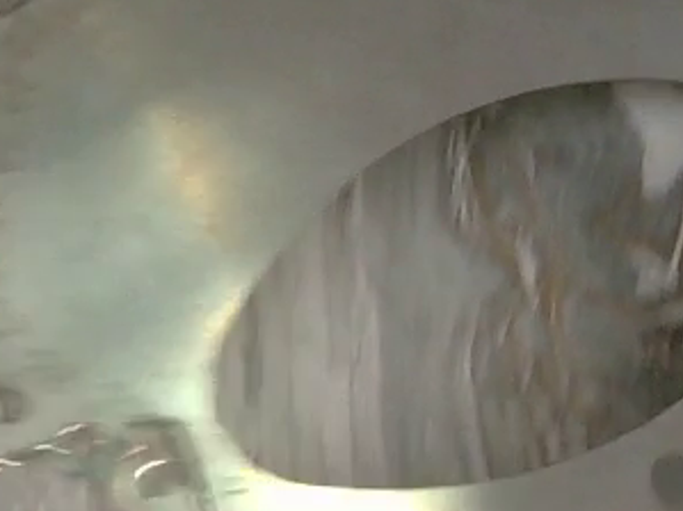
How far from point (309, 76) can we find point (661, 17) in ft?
0.21

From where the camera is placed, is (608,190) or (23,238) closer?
(23,238)

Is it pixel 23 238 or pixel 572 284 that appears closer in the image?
pixel 23 238

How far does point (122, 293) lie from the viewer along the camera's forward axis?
5.29 inches

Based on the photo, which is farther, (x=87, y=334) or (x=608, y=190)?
(x=608, y=190)

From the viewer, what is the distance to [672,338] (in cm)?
15.8

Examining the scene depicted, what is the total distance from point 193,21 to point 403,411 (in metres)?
0.07

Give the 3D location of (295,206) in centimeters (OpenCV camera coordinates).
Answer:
(-0.8, -0.8, 14.4)

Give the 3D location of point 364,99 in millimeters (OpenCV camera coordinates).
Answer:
(3, -25, 149)

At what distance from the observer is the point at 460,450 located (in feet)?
0.48

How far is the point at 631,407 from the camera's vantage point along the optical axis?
0.15 metres

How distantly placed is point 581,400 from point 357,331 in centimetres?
4.0

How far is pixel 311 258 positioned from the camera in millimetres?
145

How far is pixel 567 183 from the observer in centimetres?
15.8

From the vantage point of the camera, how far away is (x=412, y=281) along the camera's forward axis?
0.15 metres

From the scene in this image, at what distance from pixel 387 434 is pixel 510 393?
0.072 ft

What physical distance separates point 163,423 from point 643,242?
3.43 inches

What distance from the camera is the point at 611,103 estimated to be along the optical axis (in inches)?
6.40

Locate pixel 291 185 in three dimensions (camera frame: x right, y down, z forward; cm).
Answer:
(-0.8, -1.1, 14.4)

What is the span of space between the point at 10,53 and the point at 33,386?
5.1cm

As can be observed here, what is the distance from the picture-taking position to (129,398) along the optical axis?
13.3 cm
